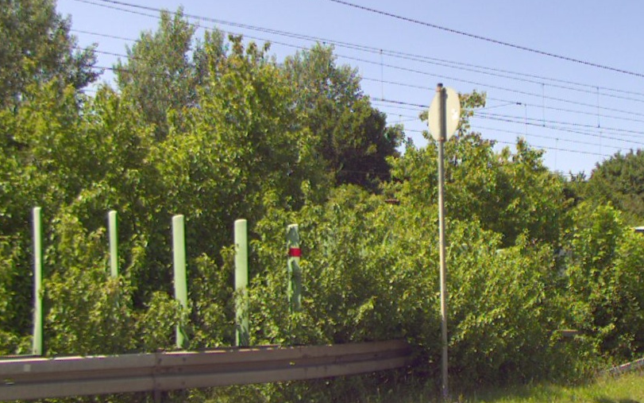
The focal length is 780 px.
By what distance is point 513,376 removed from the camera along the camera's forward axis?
10318mm

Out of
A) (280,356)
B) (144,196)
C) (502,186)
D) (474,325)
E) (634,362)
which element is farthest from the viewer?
(502,186)

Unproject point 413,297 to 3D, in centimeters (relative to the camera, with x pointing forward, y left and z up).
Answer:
(856, -100, -101)

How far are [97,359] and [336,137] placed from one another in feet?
133

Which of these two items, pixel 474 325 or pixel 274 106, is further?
pixel 274 106

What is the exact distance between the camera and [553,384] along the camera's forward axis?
30.6 feet

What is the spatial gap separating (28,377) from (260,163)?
521cm

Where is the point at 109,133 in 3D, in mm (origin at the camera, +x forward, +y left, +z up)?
(9386, 2527, 768)

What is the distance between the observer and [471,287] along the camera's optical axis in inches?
401

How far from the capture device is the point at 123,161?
9346 millimetres

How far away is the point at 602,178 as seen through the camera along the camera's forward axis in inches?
2291

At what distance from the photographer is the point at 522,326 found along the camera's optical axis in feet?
36.3

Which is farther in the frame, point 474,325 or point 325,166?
point 325,166

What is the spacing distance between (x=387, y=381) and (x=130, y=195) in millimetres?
3868

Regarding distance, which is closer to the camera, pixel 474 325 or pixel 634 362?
pixel 474 325

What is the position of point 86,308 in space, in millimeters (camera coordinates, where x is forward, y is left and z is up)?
(6755, 2044, -891)

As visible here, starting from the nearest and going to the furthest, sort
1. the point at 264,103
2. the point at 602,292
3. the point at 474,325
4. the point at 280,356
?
the point at 280,356 → the point at 474,325 → the point at 264,103 → the point at 602,292

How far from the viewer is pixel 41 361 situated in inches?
243

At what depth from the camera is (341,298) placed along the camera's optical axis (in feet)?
26.9

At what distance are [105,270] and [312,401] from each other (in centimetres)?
239

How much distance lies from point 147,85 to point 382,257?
34695 mm

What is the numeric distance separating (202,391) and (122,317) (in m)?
1.07

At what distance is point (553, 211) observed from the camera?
16.6m
